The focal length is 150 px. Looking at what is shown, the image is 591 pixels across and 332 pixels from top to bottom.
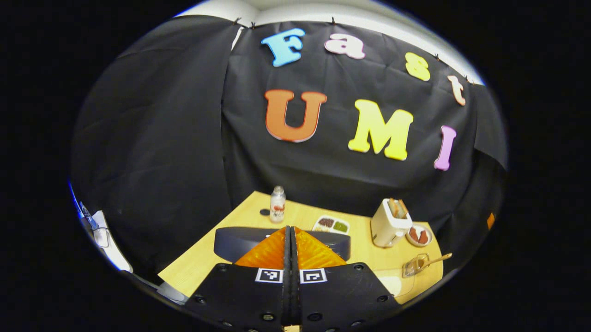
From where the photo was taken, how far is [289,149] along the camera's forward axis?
744 millimetres

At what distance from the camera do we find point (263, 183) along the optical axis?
0.847 meters

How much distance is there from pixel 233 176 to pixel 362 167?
2.461ft

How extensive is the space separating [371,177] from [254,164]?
649mm

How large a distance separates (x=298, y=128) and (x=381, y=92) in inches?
18.97

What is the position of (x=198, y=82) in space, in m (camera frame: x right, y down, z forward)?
(-0.477, -0.479, 0.491)

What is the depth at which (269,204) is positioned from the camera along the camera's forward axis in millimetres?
685

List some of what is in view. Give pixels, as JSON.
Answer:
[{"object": "dark rice cooker", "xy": [228, 240]}]

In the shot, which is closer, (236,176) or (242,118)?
(242,118)

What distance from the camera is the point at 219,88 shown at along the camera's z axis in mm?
610

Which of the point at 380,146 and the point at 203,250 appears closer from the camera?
the point at 203,250

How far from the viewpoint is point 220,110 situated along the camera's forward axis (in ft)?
2.278

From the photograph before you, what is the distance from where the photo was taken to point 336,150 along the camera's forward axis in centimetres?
70.0

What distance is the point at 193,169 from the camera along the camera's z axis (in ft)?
2.163

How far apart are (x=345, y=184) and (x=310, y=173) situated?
0.646ft

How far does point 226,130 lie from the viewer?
0.754m

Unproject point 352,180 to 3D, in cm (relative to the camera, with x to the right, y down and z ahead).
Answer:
(30.0, 7.3, 72.3)

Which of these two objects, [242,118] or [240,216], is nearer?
[240,216]
